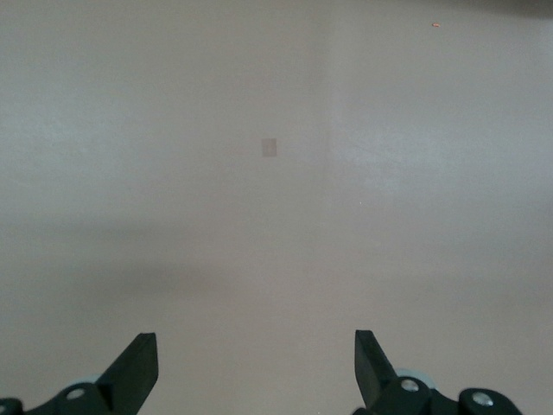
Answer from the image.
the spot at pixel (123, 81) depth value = 516 mm
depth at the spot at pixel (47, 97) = 512 mm
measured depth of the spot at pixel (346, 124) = 542 mm
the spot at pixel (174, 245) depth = 546 mm
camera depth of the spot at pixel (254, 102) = 530 mm
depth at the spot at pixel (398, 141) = 549 mm
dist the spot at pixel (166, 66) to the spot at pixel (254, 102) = 147 mm
